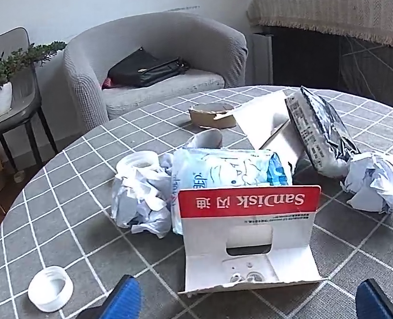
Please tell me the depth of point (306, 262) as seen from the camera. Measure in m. ~0.152 meters
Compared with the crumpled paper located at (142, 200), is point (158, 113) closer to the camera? no
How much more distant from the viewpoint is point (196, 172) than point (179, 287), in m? ~0.024 meters
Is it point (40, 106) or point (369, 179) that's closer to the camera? point (369, 179)
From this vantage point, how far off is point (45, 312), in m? ~0.149 meters
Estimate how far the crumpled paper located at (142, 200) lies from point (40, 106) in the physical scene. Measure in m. ~1.534 meters
